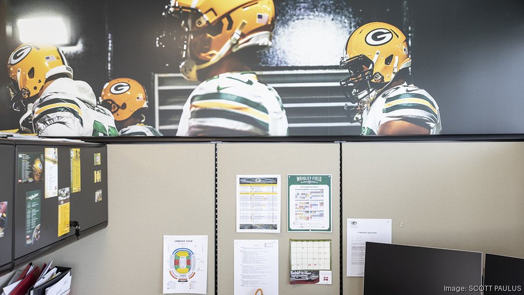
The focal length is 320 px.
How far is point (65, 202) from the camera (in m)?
0.98
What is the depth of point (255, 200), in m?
1.37
